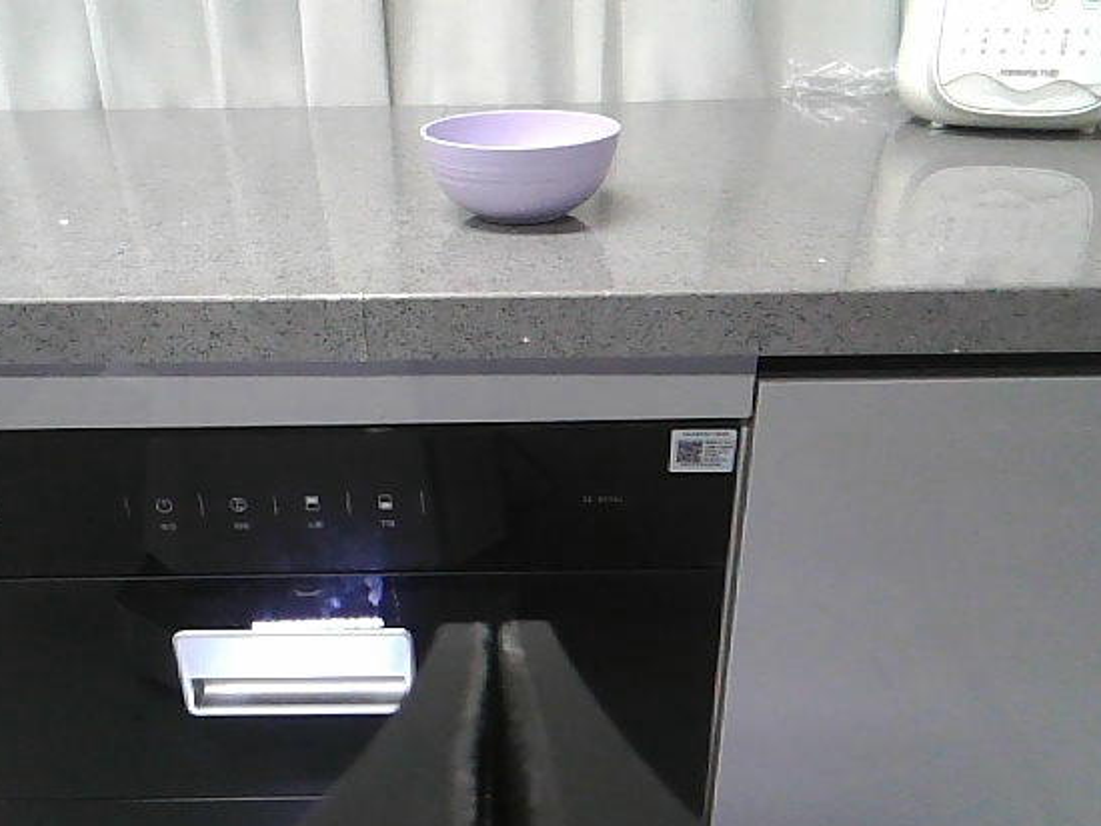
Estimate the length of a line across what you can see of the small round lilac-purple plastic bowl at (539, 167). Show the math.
True size ≈ 11.7 cm
Edge pixels: (431, 167), (609, 167)
Size in pixels = 609 − 431 = 178 px
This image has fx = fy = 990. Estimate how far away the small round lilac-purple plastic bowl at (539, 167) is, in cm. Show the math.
Distance = focal length × true size ÷ size in pixels = 990 × 11.7 ÷ 178 = 65.1 cm
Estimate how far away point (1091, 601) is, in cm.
65.6
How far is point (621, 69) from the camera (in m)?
1.119
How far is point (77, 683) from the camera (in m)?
0.720
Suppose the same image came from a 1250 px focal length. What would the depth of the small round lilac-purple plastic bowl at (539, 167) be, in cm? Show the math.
Distance = focal length × true size ÷ size in pixels = 1250 × 11.7 ÷ 178 = 82.2 cm
